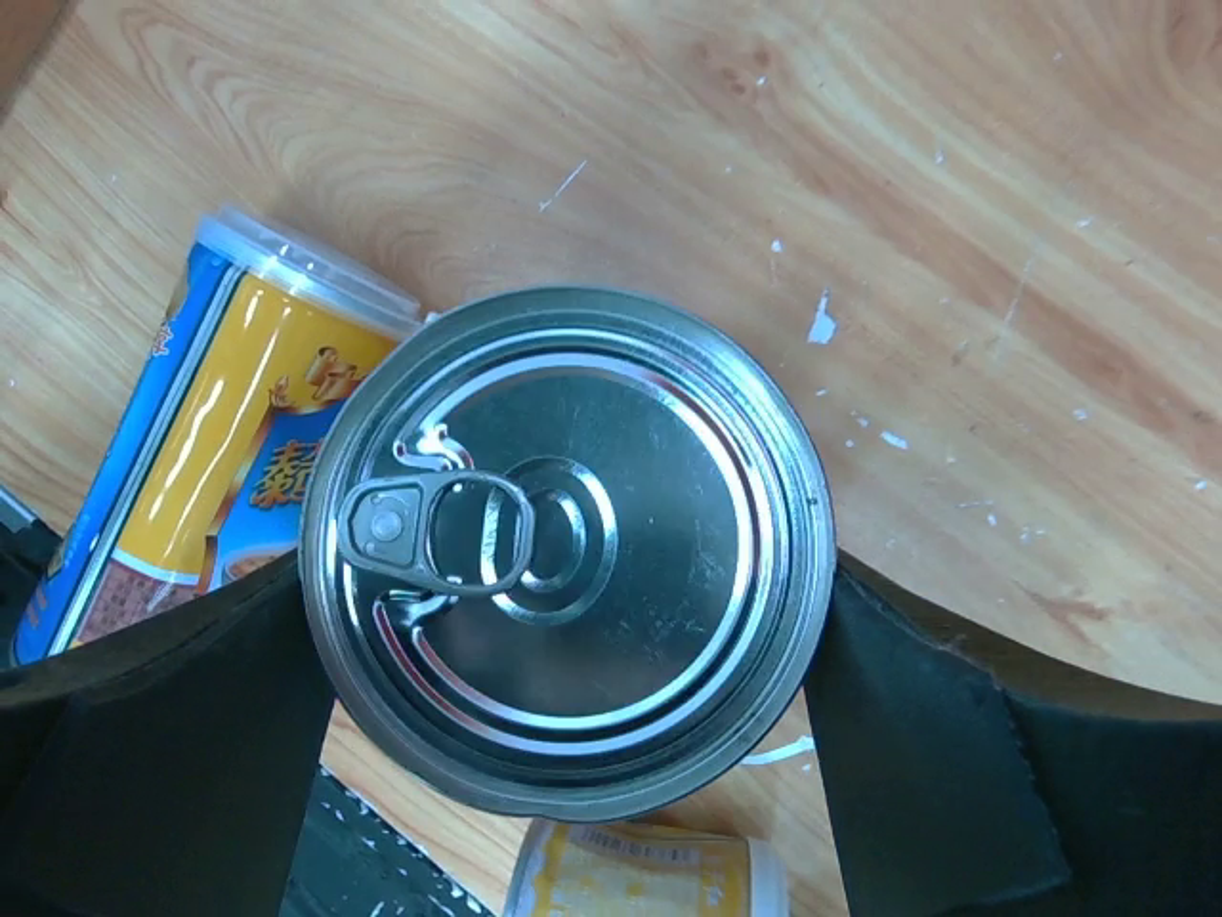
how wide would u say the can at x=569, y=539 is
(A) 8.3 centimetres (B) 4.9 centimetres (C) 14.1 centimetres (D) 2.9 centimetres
A
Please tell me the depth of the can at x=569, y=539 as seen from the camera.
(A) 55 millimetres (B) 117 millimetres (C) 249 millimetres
B
